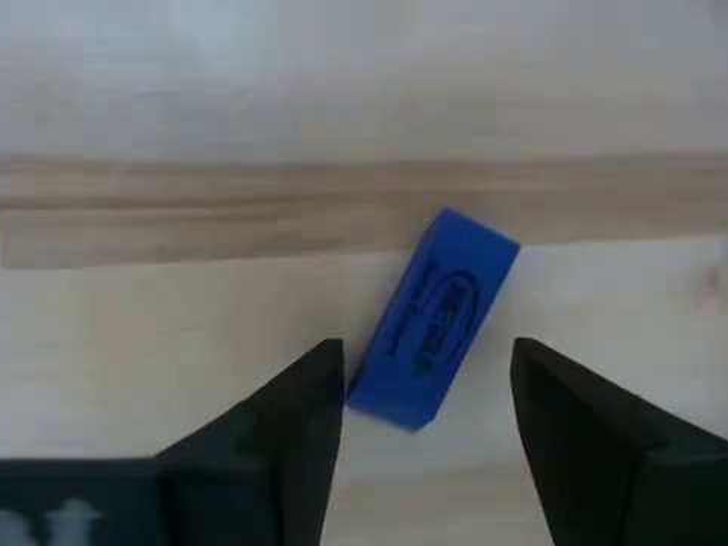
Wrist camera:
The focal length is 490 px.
distance from the blue eraser near x=431, y=316 to the surface at x=502, y=35 is roughly 6.3 cm
The blue eraser near x=431, y=316 lies at roughly 10.3 cm from the camera.
By my estimate, the surface at x=502, y=35 is 10.6 cm from the camera.
Checking the surface at x=211, y=445 against the surface at x=43, y=58, the one with less depth is the surface at x=211, y=445.
